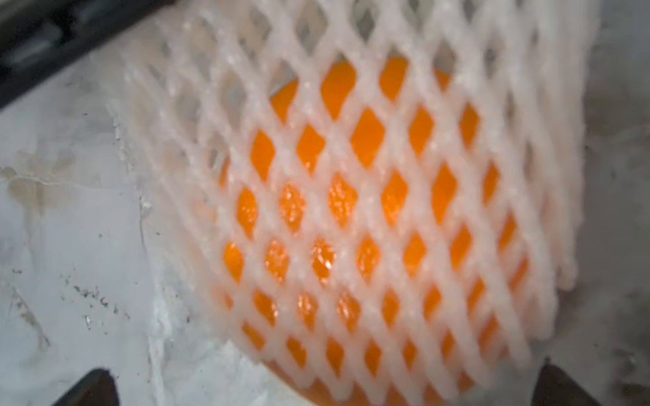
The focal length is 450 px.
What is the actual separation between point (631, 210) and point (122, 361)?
0.182 m

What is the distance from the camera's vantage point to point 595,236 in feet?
0.390

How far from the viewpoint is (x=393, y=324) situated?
9.2 centimetres

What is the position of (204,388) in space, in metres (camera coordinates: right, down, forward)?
(-0.043, 0.060, 0.169)

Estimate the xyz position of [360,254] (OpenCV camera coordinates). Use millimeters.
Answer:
(7, 9, 87)

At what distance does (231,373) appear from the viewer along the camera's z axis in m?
0.165

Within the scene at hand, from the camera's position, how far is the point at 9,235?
22.3 cm

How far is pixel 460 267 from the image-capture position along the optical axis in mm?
87

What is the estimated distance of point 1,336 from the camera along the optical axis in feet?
0.723

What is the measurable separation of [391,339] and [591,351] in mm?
61

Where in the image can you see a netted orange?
(358,224)

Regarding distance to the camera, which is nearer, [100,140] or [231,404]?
[231,404]

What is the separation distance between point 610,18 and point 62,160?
0.734ft

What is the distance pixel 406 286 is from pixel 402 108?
1.26 inches

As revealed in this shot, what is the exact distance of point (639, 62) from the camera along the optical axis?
4.52 inches

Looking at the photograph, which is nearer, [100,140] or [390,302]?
[390,302]

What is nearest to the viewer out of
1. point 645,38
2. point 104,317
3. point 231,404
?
point 645,38

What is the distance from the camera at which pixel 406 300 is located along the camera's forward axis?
0.088 metres
